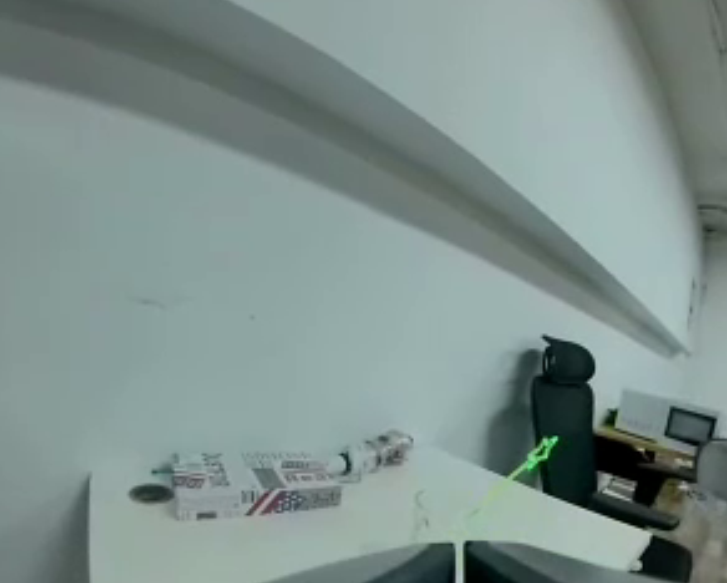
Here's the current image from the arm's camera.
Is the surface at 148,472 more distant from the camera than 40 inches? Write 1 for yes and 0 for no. 0
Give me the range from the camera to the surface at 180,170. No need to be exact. roughly 26 inches
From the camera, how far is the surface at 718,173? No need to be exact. roughly 101 inches
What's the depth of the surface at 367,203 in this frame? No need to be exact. roughly 35 inches
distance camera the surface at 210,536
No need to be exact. roughly 17 inches
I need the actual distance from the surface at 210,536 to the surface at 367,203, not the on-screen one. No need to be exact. roughly 29 inches
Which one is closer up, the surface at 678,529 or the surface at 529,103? the surface at 529,103
